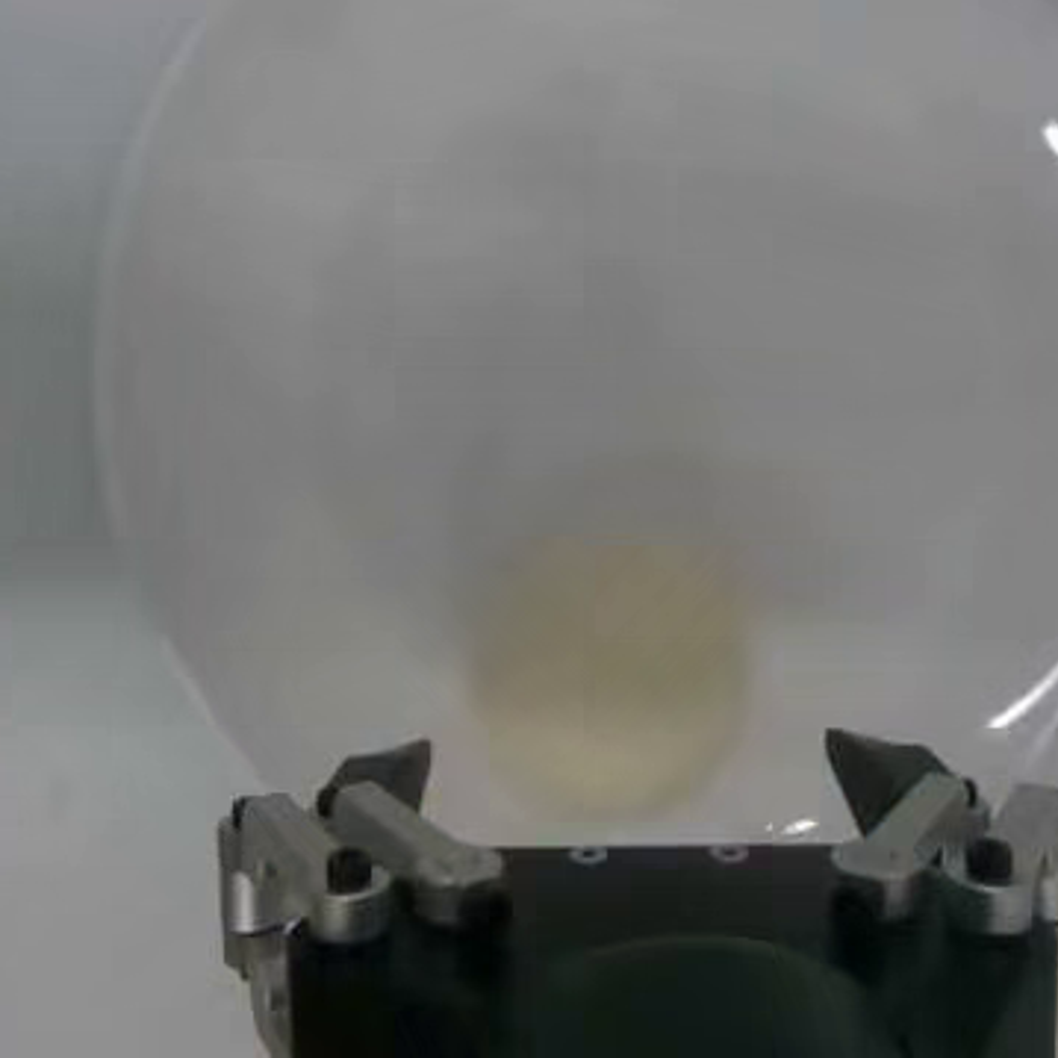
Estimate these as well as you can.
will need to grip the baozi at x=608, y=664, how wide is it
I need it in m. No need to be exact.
around 0.08 m
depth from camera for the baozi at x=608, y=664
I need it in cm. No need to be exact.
around 29 cm
